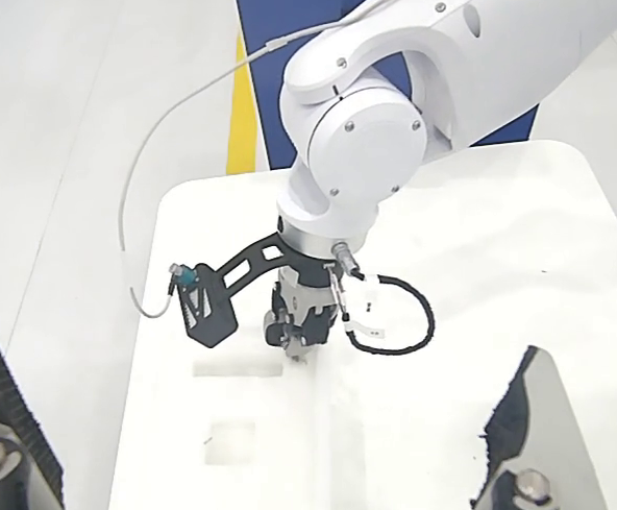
> How far away does the foam block seen at x=252, y=495 sit from the point where this was shot? In centimetres, please. Round it. Tell me briefly.
About 44cm.
> Find the depth of the spot at pixel x=416, y=54. In centimetres, please. Round it. Tell me briefly.
I'd estimate 32cm.
> In the actual world, the foam block seen at x=252, y=495 is how far from the spot at pixel x=257, y=308? In centimetres, please. Round it. Tell me briefly.
Roughly 23cm.
> What's the distance to the spot at pixel x=257, y=308 from the camera position? In centimetres, please. Round it. Tell me briefly.
The spot at pixel x=257, y=308 sits about 61cm away.
